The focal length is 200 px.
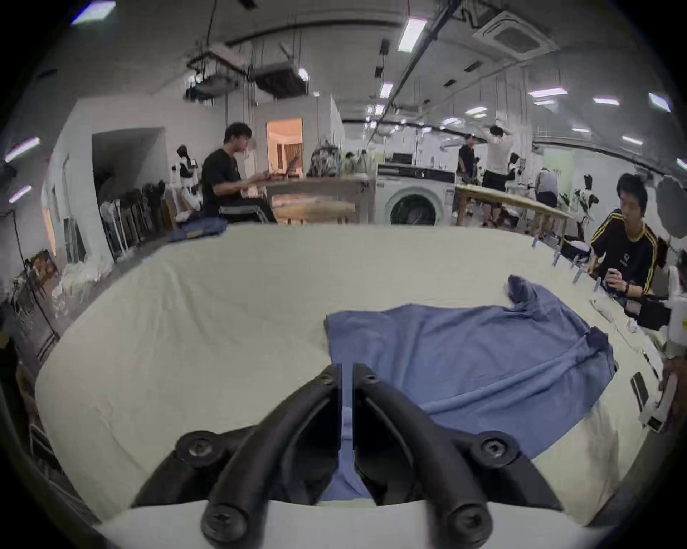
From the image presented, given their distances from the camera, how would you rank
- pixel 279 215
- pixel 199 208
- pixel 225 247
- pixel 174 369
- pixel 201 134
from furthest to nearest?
pixel 201 134
pixel 199 208
pixel 279 215
pixel 225 247
pixel 174 369

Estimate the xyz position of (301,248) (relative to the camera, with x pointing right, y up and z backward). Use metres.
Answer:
(-0.142, 0.090, -0.672)

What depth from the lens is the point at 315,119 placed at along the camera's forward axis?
15.778ft

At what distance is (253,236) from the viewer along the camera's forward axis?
2.581 ft

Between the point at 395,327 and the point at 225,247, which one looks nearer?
the point at 395,327

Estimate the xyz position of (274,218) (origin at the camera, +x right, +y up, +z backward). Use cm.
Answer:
(-54.7, 45.1, -152.4)

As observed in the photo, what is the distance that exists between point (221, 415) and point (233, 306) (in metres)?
0.24

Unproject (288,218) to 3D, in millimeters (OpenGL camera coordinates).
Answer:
(-462, 469, -1616)

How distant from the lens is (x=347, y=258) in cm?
60.2

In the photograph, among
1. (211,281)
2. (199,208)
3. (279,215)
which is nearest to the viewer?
(211,281)

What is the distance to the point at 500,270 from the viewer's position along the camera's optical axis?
1.771 feet

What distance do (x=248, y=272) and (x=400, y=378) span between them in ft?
1.51

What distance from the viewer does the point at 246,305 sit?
0.40 meters

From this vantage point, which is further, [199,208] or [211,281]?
[199,208]

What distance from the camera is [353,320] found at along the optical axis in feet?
1.20

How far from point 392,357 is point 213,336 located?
0.32 meters

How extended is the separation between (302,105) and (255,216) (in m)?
5.57

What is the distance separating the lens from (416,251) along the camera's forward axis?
656 millimetres

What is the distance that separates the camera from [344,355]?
0.31 metres

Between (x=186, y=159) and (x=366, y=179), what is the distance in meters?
3.23

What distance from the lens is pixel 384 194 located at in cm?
132.7

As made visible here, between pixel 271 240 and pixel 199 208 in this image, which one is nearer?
pixel 271 240

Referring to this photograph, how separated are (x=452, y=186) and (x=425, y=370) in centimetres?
141.7
